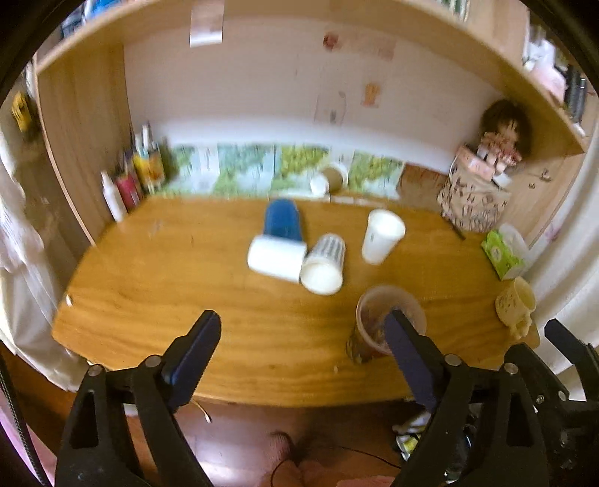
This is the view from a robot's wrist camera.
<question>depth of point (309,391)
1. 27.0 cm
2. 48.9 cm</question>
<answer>1</answer>
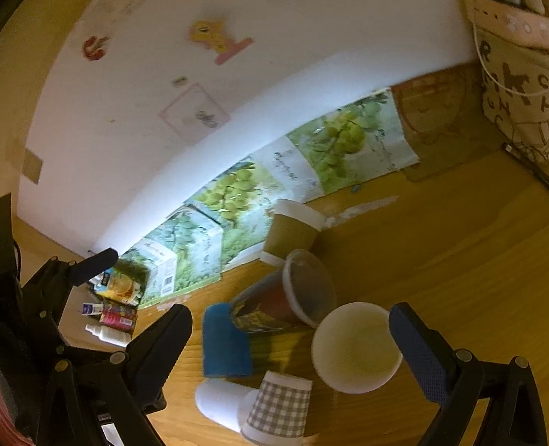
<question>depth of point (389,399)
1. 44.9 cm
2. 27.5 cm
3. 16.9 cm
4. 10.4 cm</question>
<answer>3</answer>
